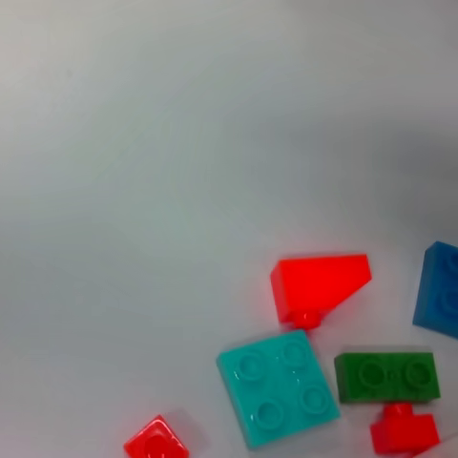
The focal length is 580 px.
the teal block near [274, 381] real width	3 centimeters
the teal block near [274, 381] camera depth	19 centimeters
